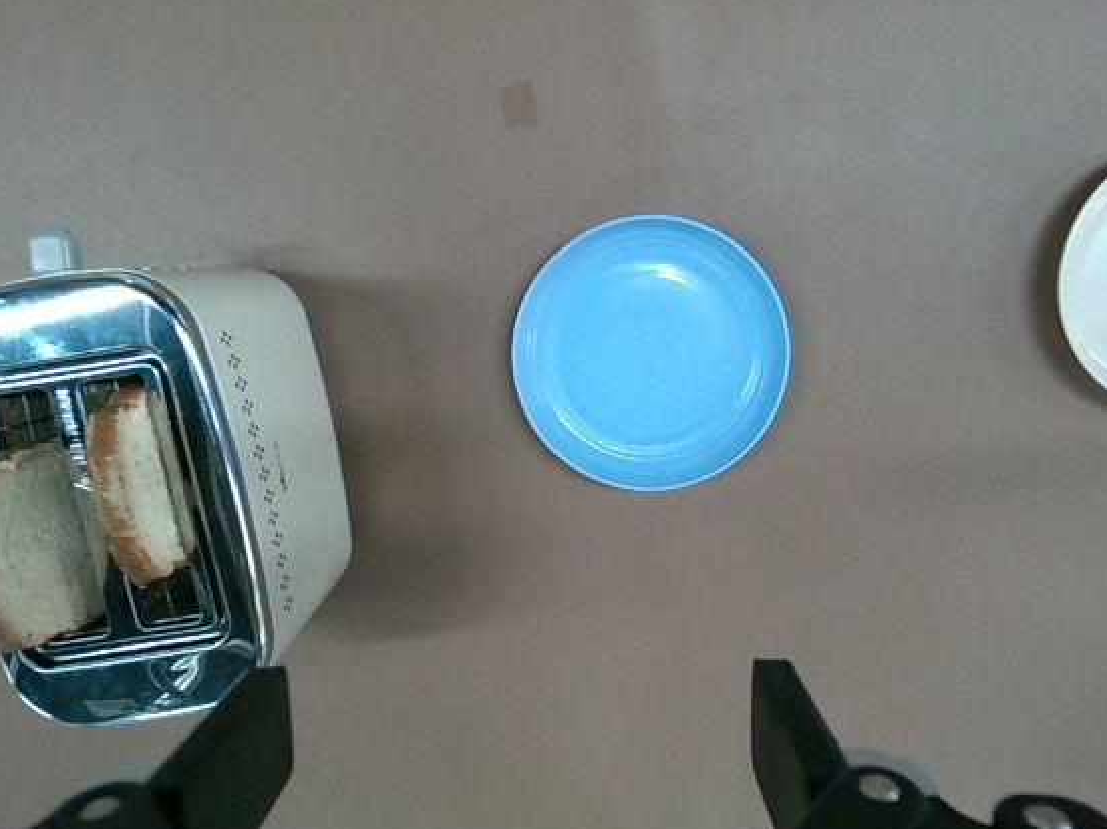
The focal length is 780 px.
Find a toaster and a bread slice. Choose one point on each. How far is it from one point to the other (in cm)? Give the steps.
Toaster: pixel (27, 355), depth ≈ 40.0 cm
Bread slice: pixel (133, 465), depth ≈ 38.0 cm
Gap across the image ≈ 8.7 cm
Depth gap = 40.0 − 38.0 = 2.0 cm
Straight-line distance = √(gap across the image² + depth gap²) = √(8.7² + 2.0²) = 8.9 cm
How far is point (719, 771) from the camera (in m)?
0.64
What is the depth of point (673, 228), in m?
0.55
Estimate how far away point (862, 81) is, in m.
0.55
